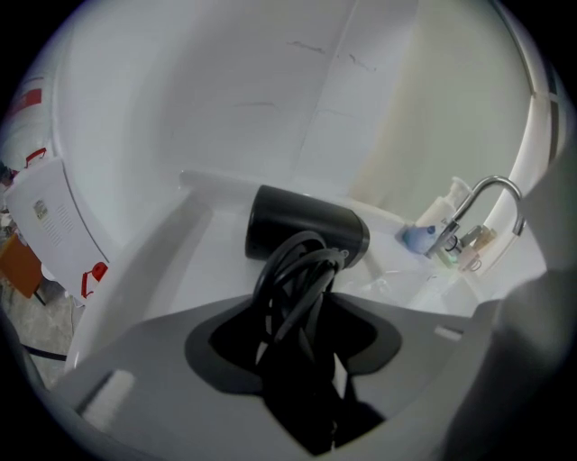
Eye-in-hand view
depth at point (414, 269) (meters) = 0.185
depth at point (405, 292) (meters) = 0.156
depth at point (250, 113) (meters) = 0.138
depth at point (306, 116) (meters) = 0.143
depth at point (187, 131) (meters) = 0.140
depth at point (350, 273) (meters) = 0.159
